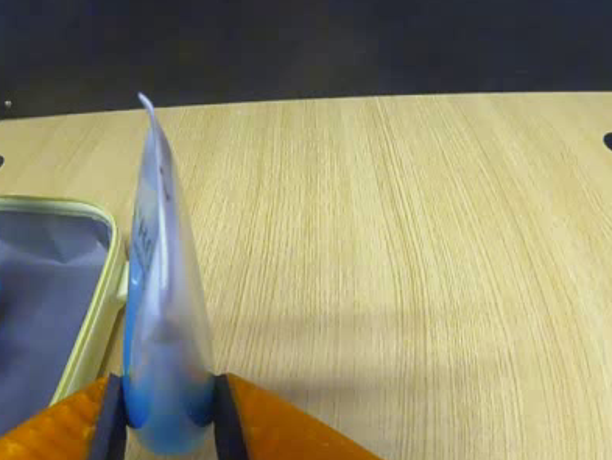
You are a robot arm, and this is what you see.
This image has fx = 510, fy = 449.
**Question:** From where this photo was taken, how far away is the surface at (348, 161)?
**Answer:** 54.4 cm

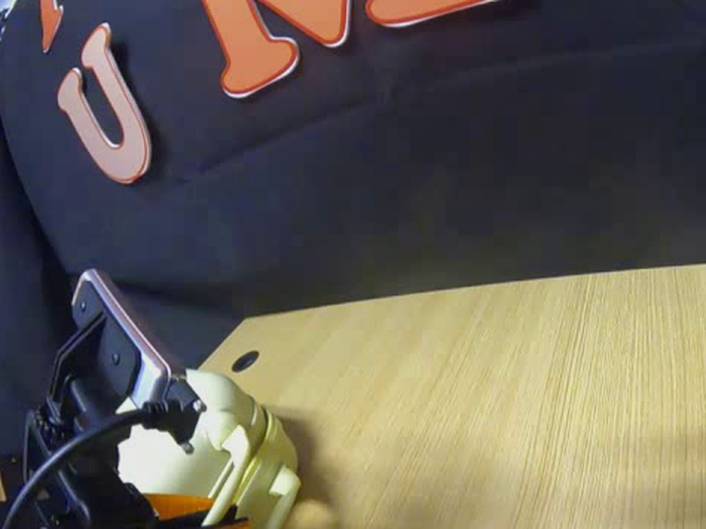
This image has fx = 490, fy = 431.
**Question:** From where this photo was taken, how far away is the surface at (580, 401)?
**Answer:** 35.6 cm

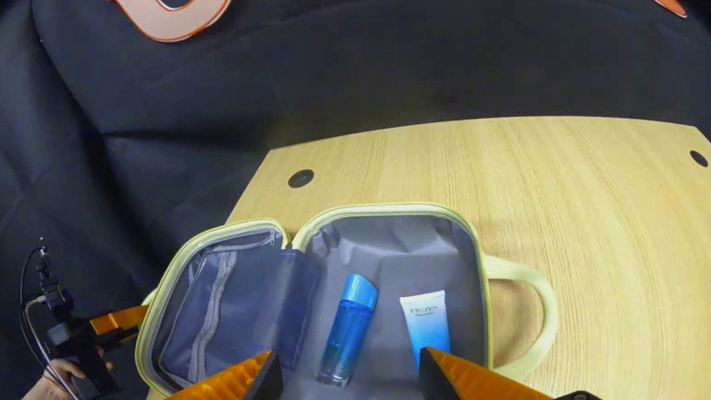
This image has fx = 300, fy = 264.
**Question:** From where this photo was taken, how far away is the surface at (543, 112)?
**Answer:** 46.1 cm

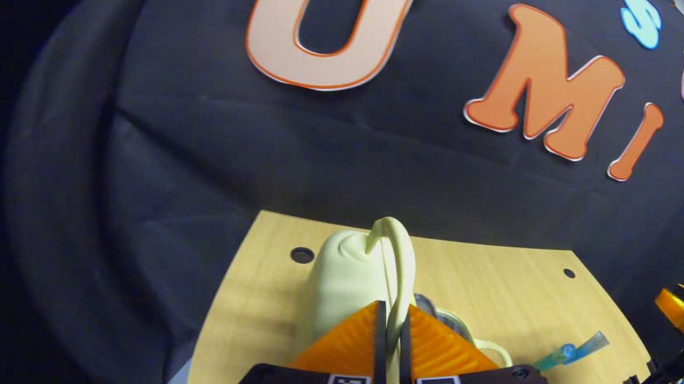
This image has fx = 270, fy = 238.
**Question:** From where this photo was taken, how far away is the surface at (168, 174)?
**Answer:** 53.4 cm

